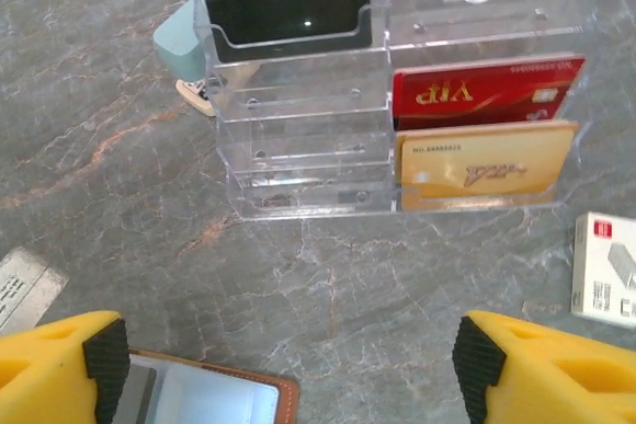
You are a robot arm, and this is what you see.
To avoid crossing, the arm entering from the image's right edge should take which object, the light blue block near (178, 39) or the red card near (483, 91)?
The red card.
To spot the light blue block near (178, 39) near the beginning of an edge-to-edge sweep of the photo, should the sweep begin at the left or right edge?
Left.
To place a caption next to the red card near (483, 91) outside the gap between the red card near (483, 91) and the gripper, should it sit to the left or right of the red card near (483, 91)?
Right.
